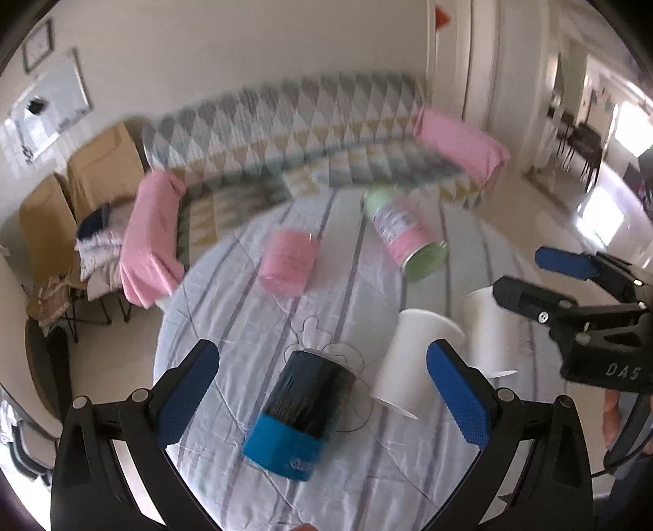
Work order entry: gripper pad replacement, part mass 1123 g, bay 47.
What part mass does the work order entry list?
The listed part mass is 1123 g.
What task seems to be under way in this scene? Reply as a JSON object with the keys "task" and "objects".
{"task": "picking up or arranging containers on a table", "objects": ["cups", "cylindrical containers"]}
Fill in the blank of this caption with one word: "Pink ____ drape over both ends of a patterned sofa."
Cloths
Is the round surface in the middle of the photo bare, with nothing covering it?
No, it's covered
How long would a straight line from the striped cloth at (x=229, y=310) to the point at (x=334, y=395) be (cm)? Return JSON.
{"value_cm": 17.7}
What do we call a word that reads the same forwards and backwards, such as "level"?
A palindrome
